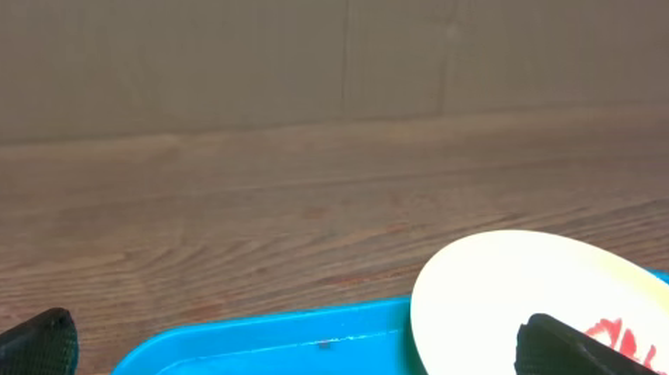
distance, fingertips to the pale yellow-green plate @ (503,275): 10.9 inches
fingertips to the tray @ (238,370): 8.3 inches
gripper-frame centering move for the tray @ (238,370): left by 1.4 inches, down by 6.4 inches
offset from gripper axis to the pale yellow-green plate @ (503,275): right by 5.8 inches, down by 5.4 inches
